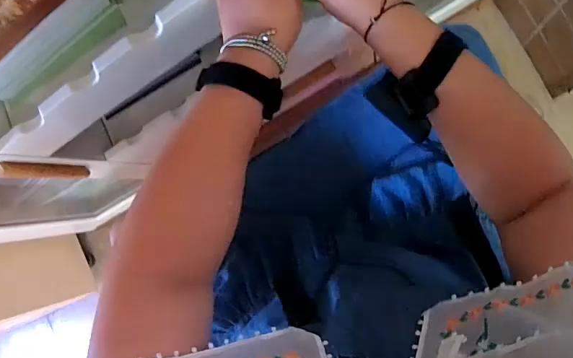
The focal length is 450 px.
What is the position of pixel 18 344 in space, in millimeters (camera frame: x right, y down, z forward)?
(-976, 651, 1373)

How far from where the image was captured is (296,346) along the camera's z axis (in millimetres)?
295

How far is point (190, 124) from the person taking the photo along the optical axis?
1.074 feet

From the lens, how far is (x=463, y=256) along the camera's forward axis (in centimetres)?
48.0

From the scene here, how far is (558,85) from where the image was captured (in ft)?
3.057

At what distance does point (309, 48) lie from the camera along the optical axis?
2.641 ft

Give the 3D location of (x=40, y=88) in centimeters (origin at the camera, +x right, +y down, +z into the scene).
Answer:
(-31.7, -12.0, 50.7)

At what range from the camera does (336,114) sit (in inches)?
29.48

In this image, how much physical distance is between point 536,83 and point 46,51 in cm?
110.7

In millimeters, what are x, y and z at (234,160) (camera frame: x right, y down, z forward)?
(-40, -14, 341)

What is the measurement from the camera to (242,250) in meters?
0.623

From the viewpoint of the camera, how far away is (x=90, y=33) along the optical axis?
48.3 centimetres

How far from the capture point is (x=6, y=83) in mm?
484
